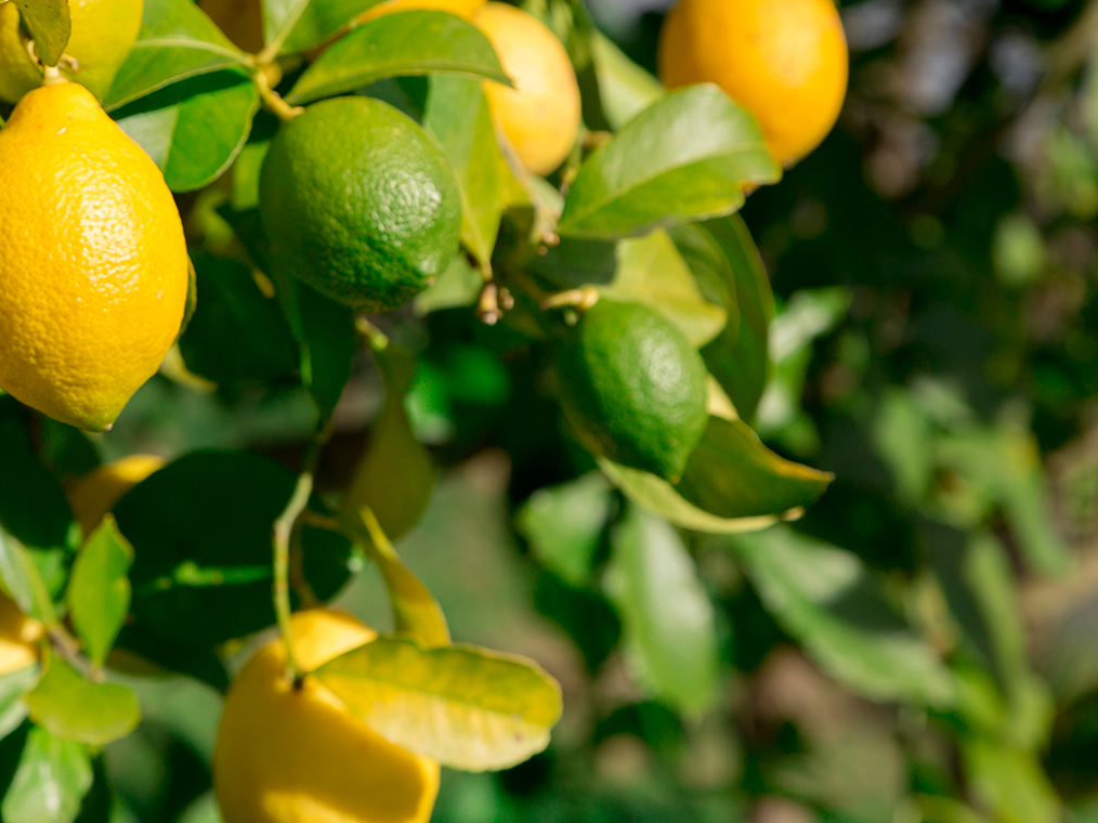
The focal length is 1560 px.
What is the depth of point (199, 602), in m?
0.486
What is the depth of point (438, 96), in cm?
46.6
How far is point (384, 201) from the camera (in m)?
0.392
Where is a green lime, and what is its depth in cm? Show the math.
Location: (360, 204)
Edges: (301, 114), (418, 292)
Span in the image = √((418 − 301)² + (292 − 114)²) = 213 px
Real span ≈ 5.5 cm
Distance = focal length × real span ÷ span in the image = 1560 × 5.5 ÷ 213 = 40.3 cm
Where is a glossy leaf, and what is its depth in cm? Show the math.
Location: (447, 700)
Edges: (317, 670), (554, 722)
Span in the image = √((554 − 317)² + (722 − 670)²) = 243 px
Real span ≈ 6.9 cm
Distance = focal length × real span ÷ span in the image = 1560 × 6.9 ÷ 243 = 44.3 cm
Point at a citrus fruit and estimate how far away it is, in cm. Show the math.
Location: (62, 259)
Edges: (42, 90), (85, 427)
Span in the image = √((85 − 42)² + (427 − 90)²) = 340 px
Real span ≈ 7.9 cm
Distance = focal length × real span ÷ span in the image = 1560 × 7.9 ÷ 340 = 36.2 cm
